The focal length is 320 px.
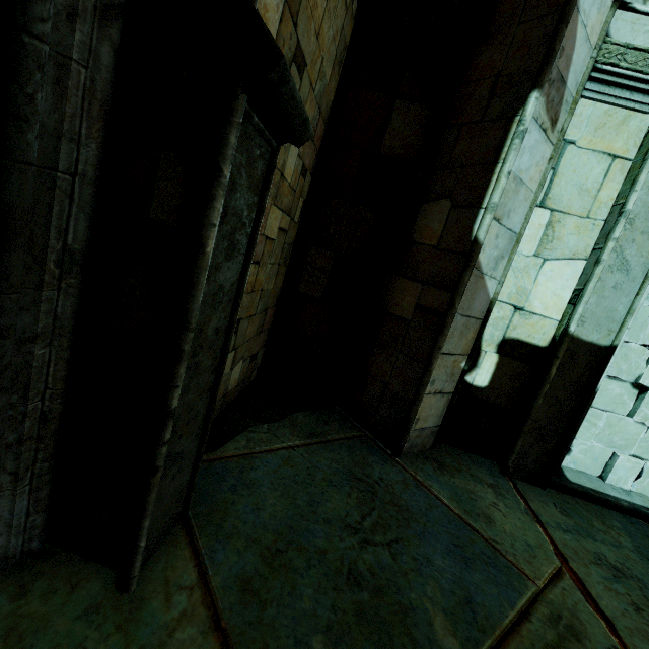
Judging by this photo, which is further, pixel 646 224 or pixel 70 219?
pixel 646 224

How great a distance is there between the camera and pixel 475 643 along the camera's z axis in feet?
6.72

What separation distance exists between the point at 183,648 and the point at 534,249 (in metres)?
4.89

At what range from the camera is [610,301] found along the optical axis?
3.79m

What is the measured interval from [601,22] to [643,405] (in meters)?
4.75

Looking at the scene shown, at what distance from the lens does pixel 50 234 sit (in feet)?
4.43

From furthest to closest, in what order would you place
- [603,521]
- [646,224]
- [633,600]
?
1. [603,521]
2. [646,224]
3. [633,600]

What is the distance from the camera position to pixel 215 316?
1.77 meters

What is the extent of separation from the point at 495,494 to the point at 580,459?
2113mm

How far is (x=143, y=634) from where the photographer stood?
161cm

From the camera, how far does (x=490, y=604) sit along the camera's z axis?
7.70 feet

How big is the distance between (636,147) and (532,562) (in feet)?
15.2

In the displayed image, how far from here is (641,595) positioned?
114 inches

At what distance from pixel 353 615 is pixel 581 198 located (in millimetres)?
4841

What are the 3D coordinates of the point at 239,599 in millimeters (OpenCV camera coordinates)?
(-492, 1600, 1886)

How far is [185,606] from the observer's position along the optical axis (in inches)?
69.7

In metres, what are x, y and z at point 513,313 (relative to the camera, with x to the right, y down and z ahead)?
(2.48, -0.14, 4.25)

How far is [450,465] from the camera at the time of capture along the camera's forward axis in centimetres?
411

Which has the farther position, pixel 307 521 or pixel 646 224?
pixel 646 224

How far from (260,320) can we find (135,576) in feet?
8.70

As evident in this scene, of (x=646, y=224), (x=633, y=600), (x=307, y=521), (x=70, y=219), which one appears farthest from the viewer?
(x=646, y=224)

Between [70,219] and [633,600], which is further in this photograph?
[633,600]

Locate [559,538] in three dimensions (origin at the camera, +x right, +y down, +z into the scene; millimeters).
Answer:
(2412, 2204, 3334)
